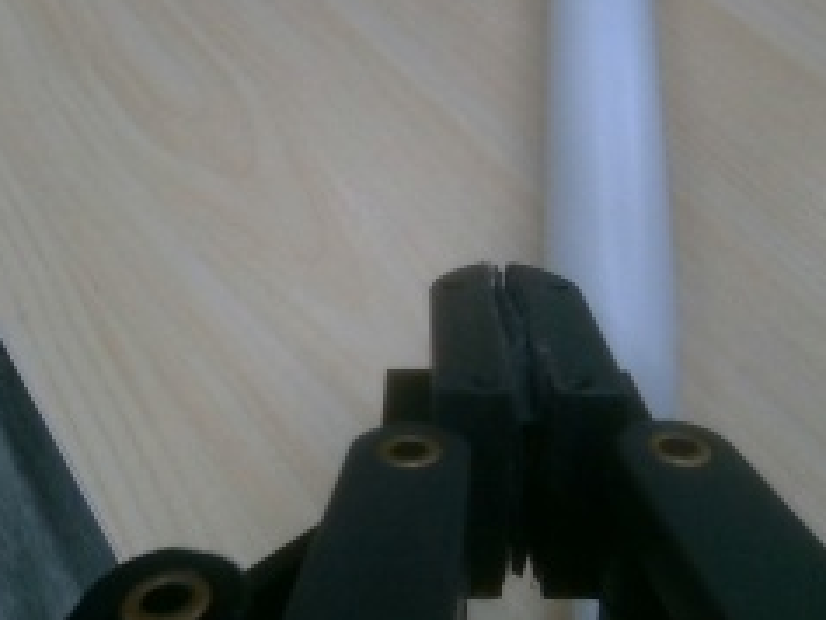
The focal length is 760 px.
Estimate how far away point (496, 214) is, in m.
0.17
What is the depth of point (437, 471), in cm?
6.6
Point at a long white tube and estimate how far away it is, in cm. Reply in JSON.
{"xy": [611, 238], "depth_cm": 14.7}
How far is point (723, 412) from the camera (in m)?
0.15
